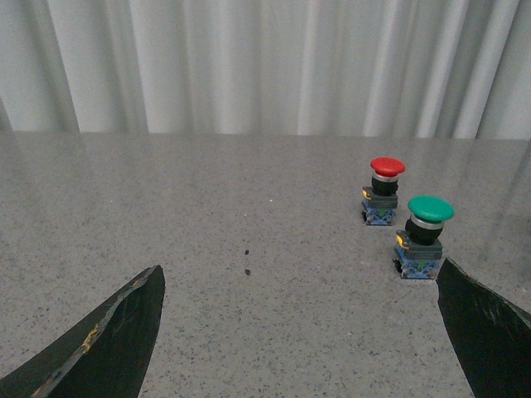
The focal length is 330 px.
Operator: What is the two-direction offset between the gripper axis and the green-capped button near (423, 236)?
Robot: 13.4 centimetres to the right, 10.5 centimetres down
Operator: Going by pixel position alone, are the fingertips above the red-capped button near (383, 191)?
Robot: no
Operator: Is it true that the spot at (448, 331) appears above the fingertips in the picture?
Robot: no
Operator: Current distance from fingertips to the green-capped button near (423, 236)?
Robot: approximately 23.7 centimetres
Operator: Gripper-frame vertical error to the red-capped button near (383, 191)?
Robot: 10.9 centimetres down
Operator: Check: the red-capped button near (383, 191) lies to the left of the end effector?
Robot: no
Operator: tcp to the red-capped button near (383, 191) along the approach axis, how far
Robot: approximately 26.1 centimetres
